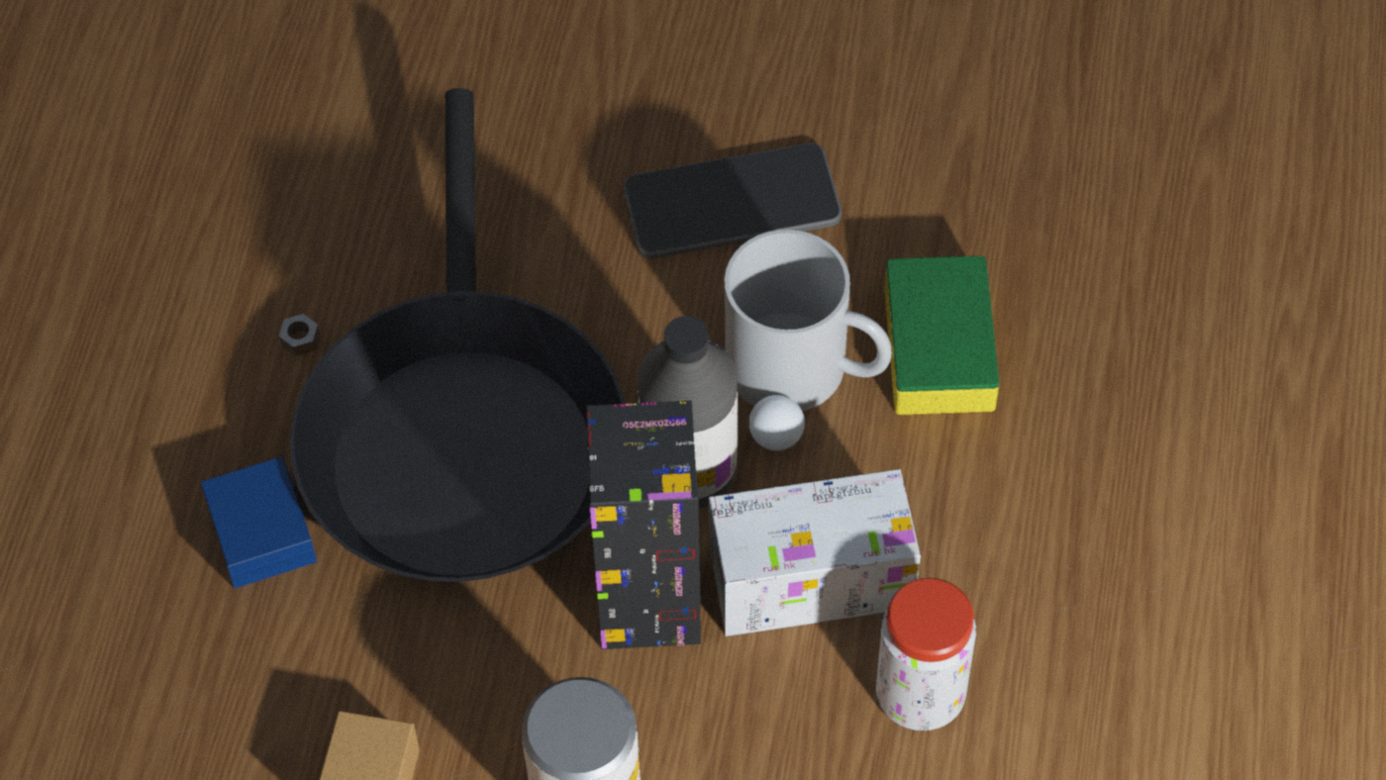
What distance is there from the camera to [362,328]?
2.10 meters

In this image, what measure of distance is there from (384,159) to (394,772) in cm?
53.7

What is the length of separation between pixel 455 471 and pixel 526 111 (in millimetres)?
329

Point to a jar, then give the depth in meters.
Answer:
[926, 653], 1.878 meters

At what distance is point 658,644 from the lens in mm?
2009

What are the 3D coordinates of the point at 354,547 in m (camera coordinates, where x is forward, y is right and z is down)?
(2.013, -0.235, 0.110)

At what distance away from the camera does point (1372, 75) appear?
2.27 m

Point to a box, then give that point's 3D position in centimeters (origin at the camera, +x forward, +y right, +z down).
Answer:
(644,523), at (186.1, -3.1, 8.6)

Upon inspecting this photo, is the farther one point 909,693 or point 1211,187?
point 1211,187

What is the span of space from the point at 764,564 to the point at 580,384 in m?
0.23

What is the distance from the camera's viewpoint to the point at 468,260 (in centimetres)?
212.7

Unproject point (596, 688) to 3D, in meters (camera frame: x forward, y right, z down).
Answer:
(1.875, -0.062, 0.193)

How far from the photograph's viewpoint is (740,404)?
2115 mm

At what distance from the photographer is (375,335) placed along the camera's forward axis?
210.9 cm

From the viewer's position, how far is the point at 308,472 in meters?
2.05

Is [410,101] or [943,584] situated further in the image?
[410,101]

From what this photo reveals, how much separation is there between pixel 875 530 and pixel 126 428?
55.9 cm

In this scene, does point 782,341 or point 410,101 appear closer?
point 782,341

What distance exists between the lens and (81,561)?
205.3cm
